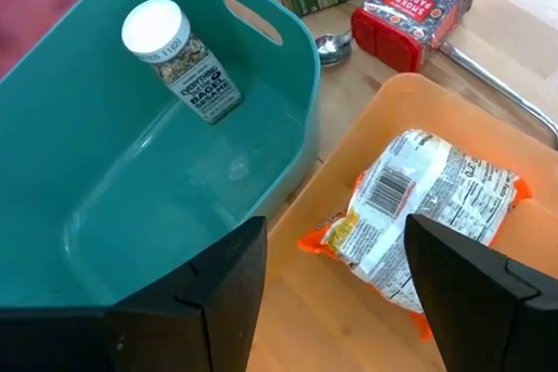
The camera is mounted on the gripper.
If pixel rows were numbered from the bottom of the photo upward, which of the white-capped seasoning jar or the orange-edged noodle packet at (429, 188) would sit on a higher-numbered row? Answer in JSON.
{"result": "the white-capped seasoning jar"}

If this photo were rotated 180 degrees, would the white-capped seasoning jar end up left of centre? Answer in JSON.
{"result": "no"}

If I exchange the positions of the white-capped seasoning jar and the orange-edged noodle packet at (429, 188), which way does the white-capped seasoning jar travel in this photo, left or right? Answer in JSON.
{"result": "right"}

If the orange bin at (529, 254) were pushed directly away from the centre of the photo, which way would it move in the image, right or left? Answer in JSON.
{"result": "right"}

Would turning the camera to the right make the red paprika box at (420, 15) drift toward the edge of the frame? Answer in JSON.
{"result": "no"}

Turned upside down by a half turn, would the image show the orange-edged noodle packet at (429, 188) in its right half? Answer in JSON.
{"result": "no"}

